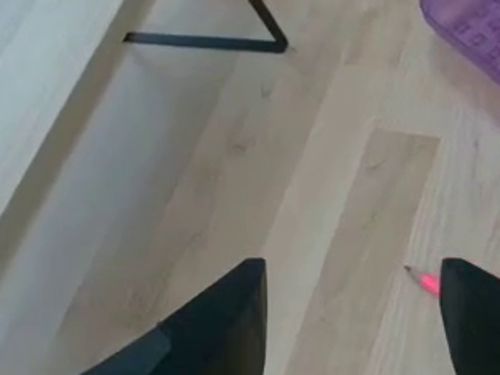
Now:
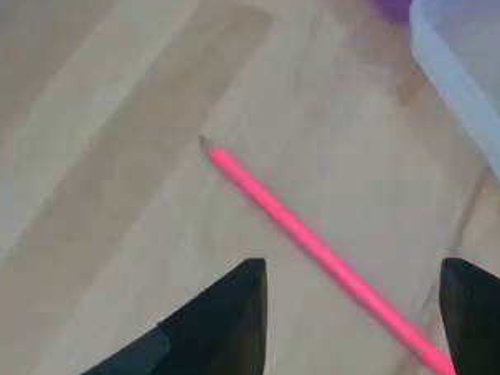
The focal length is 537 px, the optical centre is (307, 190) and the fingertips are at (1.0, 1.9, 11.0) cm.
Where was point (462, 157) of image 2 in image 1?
out of view
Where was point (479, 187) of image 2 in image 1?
out of view
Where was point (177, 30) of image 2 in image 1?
[356, 170]
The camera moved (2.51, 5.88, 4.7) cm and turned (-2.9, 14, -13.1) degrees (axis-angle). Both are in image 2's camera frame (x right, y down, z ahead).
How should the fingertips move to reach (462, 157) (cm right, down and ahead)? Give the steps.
Match in image 1: out of view, so can't triangulate
Estimated depth ≈ 26.5 cm
Right of the camera = (x - centre x) · depth / focal length = (462 - 307) · 26.5 / 537 = 7.6 cm
Down from the camera = (y - centre y) · depth / focal length = (157 - 190) · 26.5 / 537 = -1.6 cm
From the fingertips = (right, down, depth) - fingertips = (7.6, -1.6, 26.5) - (1.0, 1.9, 11.0) = (6.6, -3.5, 15.5) cm
Between the fingers? no
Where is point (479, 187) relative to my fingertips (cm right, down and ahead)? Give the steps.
Match in image 1: out of view, so can't triangulate
Estimated depth ≈ 25.7 cm
Right of the camera = (x - centre x) · depth / focal length = (479 - 307) · 25.7 / 537 = 8.2 cm
Down from the camera = (y - centre y) · depth / focal length = (187 - 190) · 25.7 / 537 = -0.1 cm
From the fingertips = (right, down, depth) - fingertips = (8.2, -0.1, 25.7) - (1.0, 1.9, 11.0) = (7.2, -2.0, 14.7) cm
Between the fingers? no
